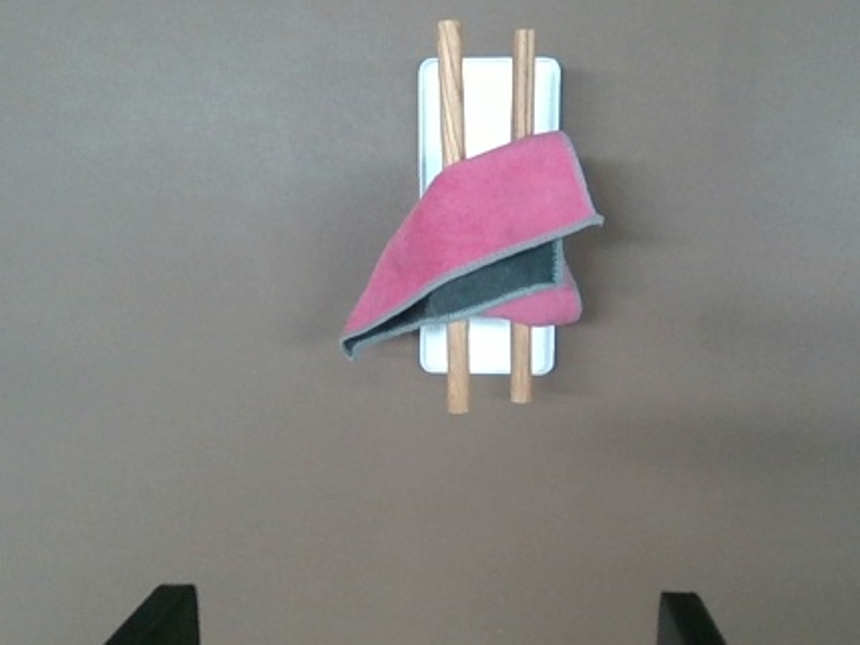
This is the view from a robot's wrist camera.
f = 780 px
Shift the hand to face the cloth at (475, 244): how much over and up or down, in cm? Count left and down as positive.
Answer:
-1, -9
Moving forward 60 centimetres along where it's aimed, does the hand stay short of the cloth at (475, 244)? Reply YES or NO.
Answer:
NO.
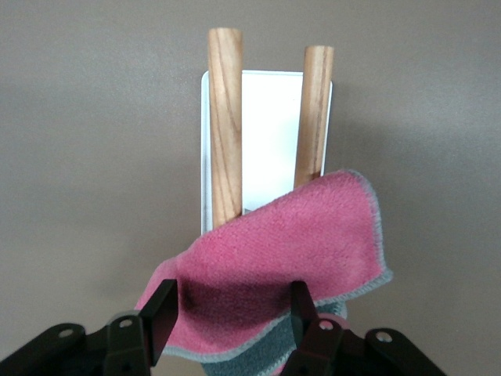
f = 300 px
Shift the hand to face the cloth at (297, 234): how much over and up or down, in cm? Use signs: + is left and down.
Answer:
-3, -4
